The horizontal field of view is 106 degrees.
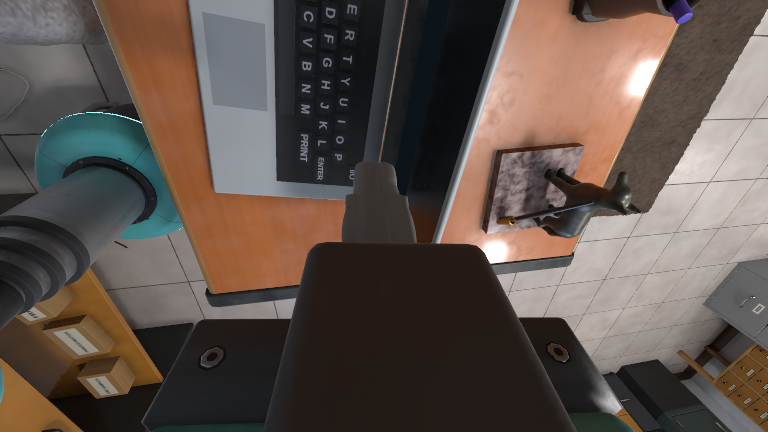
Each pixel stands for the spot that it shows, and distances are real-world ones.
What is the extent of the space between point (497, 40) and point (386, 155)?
9.92 inches

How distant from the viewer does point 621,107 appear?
504mm

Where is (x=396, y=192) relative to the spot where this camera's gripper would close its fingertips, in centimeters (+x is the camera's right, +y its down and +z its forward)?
(1.1, 1.2, -3.3)

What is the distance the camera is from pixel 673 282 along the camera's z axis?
87.42 inches

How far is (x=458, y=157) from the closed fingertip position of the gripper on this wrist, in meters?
0.075

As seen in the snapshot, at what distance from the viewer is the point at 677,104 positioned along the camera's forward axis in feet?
4.537

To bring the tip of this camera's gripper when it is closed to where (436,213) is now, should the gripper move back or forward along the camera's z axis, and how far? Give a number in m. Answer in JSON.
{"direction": "forward", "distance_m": 0.074}

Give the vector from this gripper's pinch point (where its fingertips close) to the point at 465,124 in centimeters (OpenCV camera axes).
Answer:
(6.2, -4.0, 3.4)

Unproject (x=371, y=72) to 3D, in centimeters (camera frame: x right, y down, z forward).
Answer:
(-1.7, -19.2, 39.3)

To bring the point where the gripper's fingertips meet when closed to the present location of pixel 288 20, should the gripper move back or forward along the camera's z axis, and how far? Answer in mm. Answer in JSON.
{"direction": "forward", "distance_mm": 178}

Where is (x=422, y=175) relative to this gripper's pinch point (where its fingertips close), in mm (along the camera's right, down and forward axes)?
(42, -15, 108)

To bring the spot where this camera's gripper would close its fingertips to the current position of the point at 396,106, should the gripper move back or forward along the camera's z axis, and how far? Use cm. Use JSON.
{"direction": "forward", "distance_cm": 20.9}

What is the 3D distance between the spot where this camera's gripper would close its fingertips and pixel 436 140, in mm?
103

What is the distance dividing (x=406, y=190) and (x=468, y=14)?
16.4 centimetres

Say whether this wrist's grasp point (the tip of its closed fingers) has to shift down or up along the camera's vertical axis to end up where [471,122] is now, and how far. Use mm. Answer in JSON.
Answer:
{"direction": "up", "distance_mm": 39}

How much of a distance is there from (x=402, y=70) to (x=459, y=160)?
0.673 feet

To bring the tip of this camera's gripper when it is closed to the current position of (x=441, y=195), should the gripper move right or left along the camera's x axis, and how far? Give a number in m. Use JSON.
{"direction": "right", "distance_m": 0.051}

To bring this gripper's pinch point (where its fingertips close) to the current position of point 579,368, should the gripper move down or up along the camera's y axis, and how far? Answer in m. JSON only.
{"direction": "down", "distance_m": 0.053}

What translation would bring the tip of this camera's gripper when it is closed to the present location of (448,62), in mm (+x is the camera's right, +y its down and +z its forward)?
(57, -99, 65)

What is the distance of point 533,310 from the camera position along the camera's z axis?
6.811ft
